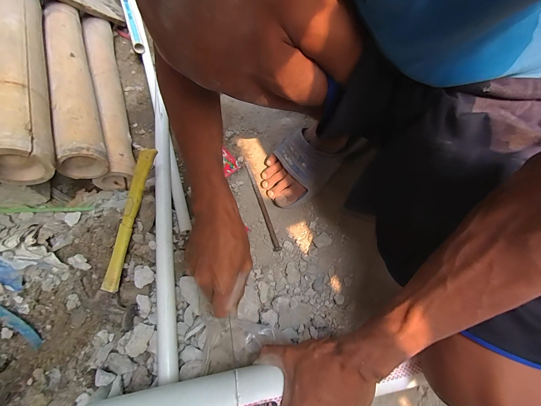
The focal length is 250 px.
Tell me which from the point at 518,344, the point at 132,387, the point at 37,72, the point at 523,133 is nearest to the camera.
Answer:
the point at 518,344

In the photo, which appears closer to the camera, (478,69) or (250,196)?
(478,69)

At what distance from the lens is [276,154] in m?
0.505

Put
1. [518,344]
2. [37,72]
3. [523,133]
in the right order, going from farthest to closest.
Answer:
[37,72] → [523,133] → [518,344]

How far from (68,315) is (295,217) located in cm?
40.2

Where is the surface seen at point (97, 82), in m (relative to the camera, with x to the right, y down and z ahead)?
(-0.358, -0.249, 0.529)

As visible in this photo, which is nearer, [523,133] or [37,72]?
[523,133]

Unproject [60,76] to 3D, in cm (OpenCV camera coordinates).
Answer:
(-36.5, -22.1, 44.4)

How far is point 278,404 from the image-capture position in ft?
0.924

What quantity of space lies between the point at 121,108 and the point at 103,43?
0.735 ft

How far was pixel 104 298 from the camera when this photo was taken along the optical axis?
15.36 inches

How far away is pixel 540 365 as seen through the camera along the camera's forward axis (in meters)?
0.216

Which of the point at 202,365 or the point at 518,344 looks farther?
the point at 202,365

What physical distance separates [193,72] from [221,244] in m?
0.182

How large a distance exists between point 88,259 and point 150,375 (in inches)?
8.37

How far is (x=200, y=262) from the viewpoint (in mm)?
297

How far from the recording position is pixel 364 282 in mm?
427

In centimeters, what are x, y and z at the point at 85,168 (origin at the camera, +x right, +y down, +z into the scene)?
(-30.3, -5.6, 41.7)

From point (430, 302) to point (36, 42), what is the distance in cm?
67.5

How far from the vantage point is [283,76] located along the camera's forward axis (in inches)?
8.32

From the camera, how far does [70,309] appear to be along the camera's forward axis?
1.314 ft

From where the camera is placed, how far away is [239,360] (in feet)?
1.193

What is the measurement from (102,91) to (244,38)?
19.80 inches
